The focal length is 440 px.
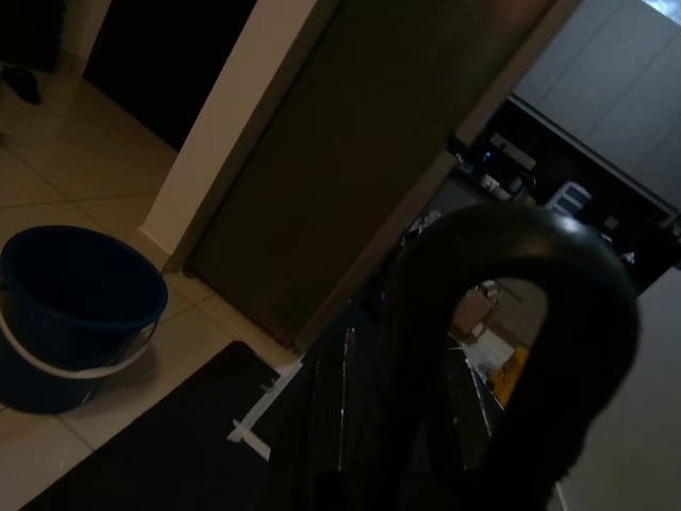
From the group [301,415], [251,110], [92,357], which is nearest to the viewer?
[301,415]

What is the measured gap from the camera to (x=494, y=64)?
114.0 cm

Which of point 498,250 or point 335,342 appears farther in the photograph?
point 335,342

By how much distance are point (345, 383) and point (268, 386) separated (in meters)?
1.28

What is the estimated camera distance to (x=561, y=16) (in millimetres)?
1084

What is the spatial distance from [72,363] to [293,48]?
2.989 ft

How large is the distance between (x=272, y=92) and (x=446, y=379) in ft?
4.07

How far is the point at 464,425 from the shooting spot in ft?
0.23

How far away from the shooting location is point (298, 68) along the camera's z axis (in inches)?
48.74

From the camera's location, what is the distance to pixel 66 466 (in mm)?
811

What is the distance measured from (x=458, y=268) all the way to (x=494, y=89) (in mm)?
1256

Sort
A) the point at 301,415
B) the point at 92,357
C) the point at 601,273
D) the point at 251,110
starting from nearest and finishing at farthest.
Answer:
the point at 601,273 < the point at 301,415 < the point at 92,357 < the point at 251,110

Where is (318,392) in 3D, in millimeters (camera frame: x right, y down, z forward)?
(-5, 26, 80)

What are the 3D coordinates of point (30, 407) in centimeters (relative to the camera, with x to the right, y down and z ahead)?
(-61.0, 29.9, 83.9)

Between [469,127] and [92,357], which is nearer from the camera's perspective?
[92,357]

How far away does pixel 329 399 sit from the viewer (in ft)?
0.26

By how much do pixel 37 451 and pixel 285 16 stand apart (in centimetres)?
111.7

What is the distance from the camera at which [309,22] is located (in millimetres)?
1134

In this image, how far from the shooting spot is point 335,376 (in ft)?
0.27

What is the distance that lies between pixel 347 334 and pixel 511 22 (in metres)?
1.26

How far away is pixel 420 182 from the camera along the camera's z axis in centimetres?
125.2

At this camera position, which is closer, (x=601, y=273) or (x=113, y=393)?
(x=601, y=273)

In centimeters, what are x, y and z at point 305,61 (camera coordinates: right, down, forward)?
(-10.7, -55.7, 124.2)
